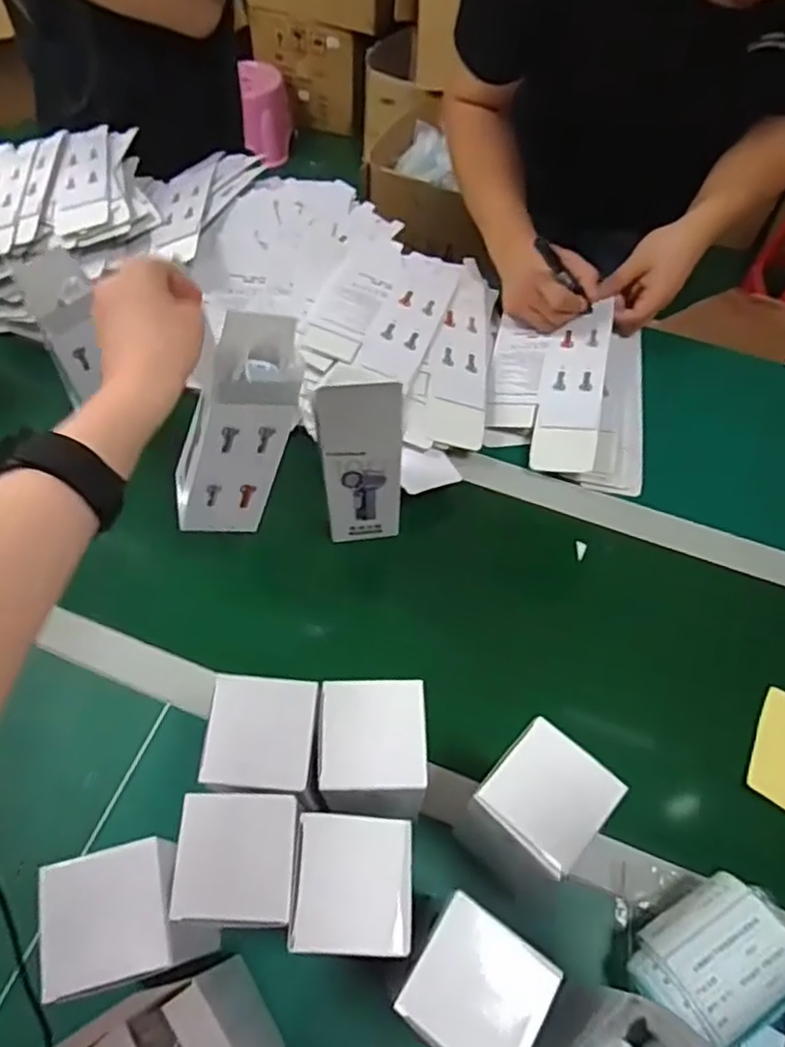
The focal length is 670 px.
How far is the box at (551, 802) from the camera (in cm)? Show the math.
Edge pixels: (586, 750), (492, 869)
Actual size ≈ 11.2 cm
Apparent size = √((586 − 492)² + (869 − 750)²) = 152 px
Distance = focal length × actual size / apparent size = 670 × 11.2 / 152 = 49.4 cm
